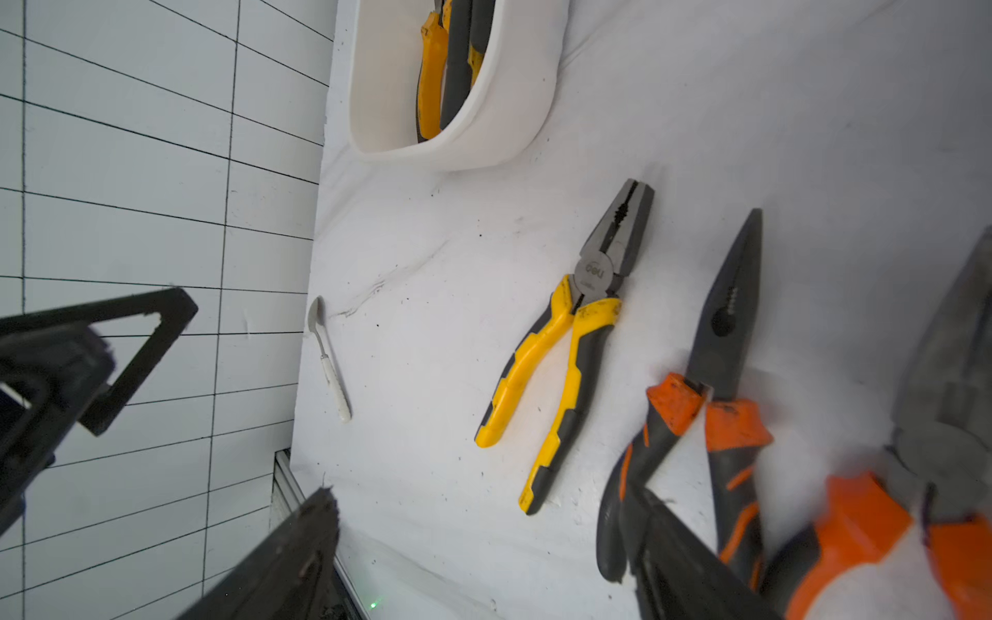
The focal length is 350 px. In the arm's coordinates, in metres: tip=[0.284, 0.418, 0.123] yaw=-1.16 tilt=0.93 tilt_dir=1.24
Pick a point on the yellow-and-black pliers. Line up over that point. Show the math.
Yellow-and-black pliers: pixel (584, 306)
Spot straight below the gripper: (625, 445)
Gap right in the picture ~ -0.018 m
Gap up in the picture ~ 0.061 m
Picture right, in the arm's axes = (cos(yaw), sin(yaw)) = (cos(-1.16), sin(-1.16)) = (0.399, -0.917)
Picture up, in the arm's axes = (-sin(yaw), cos(yaw)) = (0.917, 0.399)
Move = gap right * picture right + gap up * picture up = -0.018 * (0.399, -0.917) + 0.061 * (0.917, 0.399) = (0.049, 0.041) m
Target = tip + move = (0.284, 0.418) + (0.049, 0.041) = (0.333, 0.459) m
Length of the move = sqrt(0.049**2 + 0.041**2) = 0.064 m
Lined up before the move (within 0.02 m)? 0.064 >= 0.02, so no
